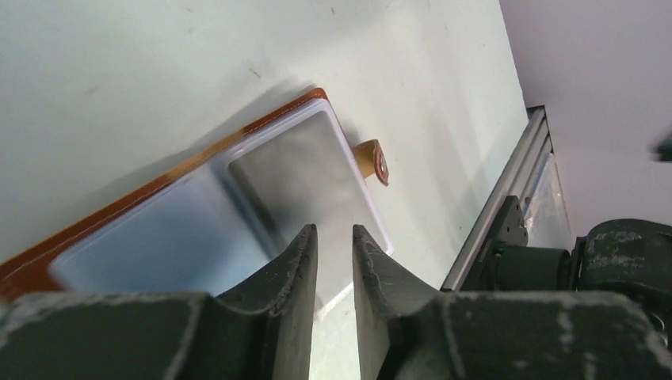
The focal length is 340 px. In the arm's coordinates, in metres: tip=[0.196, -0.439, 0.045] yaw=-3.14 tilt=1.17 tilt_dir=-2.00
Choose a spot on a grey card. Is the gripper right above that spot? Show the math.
Grey card: at (293, 174)
Spot straight below the gripper: (288, 231)
Error right in the image ~ -0.011 m
Error up in the image ~ 0.026 m
Image right, in the arm's axes = (cos(yaw), sin(yaw)) = (cos(-3.14), sin(-3.14)) = (-1.000, -0.002)
Image up, in the arm's axes = (-sin(yaw), cos(yaw)) = (0.002, -1.000)
Move = error right * image right + error up * image up = -0.011 * (-1.000, -0.002) + 0.026 * (0.002, -1.000) = (0.011, -0.026) m
Target = tip + move = (0.196, -0.439) + (0.011, -0.026) = (0.207, -0.465) m
Length of the move = sqrt(0.011**2 + (-0.026)**2) = 0.028 m
Lined up (within 0.02 m)? 0.028 >= 0.02, so no
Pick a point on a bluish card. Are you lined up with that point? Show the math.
Bluish card: at (158, 245)
Spot straight below the gripper: (288, 231)
Error right in the image ~ -0.064 m
Error up in the image ~ -0.005 m
Image right, in the arm's axes = (cos(yaw), sin(yaw)) = (cos(-3.14), sin(-3.14)) = (-1.000, -0.002)
Image up, in the arm's axes = (-sin(yaw), cos(yaw)) = (0.002, -1.000)
Move = error right * image right + error up * image up = -0.064 * (-1.000, -0.002) + (-0.005) * (0.002, -1.000) = (0.064, 0.005) m
Target = tip + move = (0.196, -0.439) + (0.064, 0.005) = (0.260, -0.434) m
Length of the move = sqrt(0.064**2 + 0.005**2) = 0.064 m
Lined up (within 0.02 m)? 0.064 >= 0.02, so no
